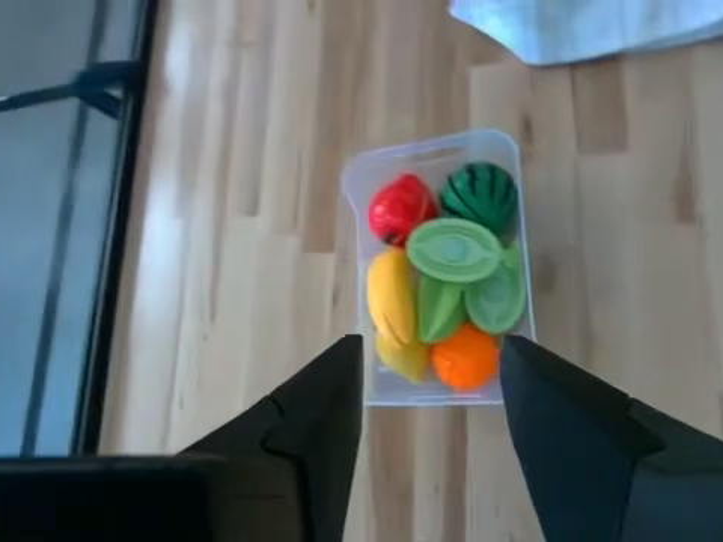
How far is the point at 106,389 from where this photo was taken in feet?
1.85

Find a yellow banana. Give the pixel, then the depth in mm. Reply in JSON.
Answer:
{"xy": [390, 307], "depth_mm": 380}

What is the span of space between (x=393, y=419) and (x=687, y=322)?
0.25 meters

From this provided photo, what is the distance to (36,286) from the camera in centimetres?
193.9

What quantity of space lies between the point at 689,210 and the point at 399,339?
24.6 centimetres

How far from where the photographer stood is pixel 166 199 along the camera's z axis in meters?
0.58

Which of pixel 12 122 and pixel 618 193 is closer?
pixel 618 193

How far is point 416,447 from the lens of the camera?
1.350 ft

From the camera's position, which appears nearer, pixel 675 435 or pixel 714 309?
pixel 675 435

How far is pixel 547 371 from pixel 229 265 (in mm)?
476

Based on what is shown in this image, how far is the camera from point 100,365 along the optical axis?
0.56 m

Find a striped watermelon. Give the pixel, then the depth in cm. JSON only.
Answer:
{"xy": [479, 193], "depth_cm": 36.6}

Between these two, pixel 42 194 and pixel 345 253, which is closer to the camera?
pixel 345 253

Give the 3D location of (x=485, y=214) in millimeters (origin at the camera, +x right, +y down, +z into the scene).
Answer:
(95, -43, 368)

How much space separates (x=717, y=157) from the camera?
35.8 cm

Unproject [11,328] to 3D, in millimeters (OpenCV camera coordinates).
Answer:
(-1336, 222, 1951)

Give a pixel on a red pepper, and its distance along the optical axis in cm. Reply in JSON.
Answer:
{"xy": [401, 208], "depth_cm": 40.2}

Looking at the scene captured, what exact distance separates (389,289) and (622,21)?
29.7cm

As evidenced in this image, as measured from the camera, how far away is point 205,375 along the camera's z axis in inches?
20.28

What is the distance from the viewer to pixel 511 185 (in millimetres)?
374
